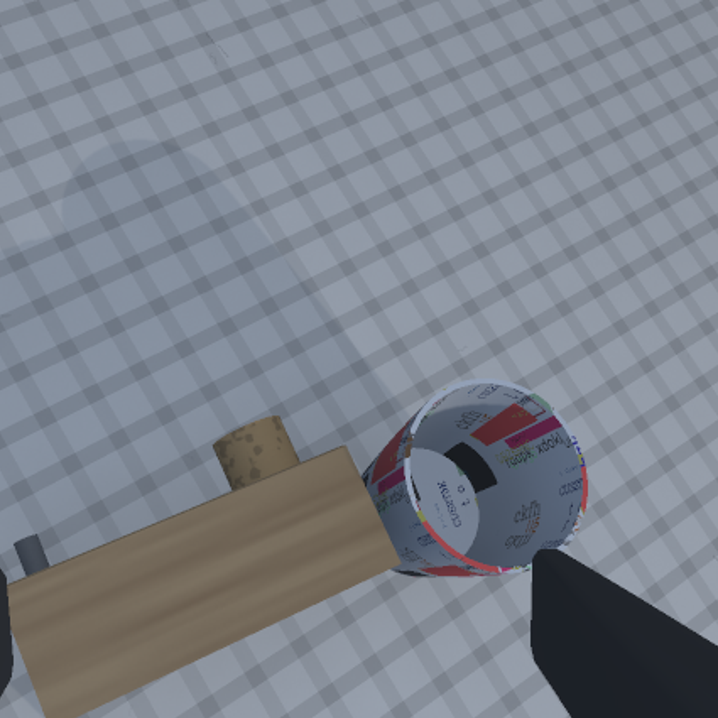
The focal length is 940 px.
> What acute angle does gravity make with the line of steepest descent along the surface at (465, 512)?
about 90°
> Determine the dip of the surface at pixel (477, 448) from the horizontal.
about 84°
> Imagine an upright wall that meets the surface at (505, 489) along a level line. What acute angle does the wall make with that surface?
about 6°
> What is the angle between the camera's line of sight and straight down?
about 27°
